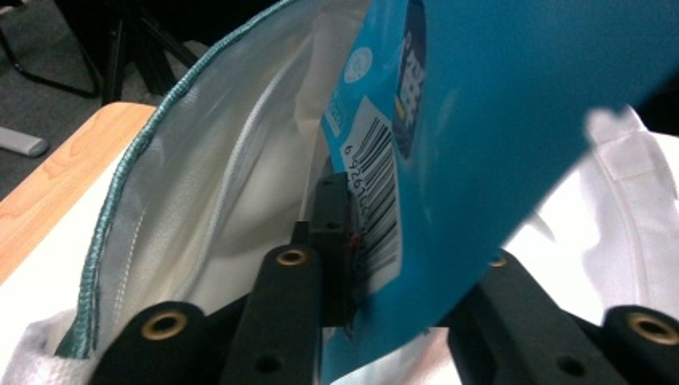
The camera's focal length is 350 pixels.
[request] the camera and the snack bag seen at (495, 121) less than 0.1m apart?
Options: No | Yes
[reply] Yes
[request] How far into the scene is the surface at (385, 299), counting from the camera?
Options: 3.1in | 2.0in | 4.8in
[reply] 3.1in
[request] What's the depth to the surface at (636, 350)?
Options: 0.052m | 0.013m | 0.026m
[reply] 0.052m
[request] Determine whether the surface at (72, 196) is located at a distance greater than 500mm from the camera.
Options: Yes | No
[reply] No
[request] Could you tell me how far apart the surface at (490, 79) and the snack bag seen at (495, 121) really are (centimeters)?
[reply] 0.7cm
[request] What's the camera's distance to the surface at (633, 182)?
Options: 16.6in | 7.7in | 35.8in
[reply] 7.7in
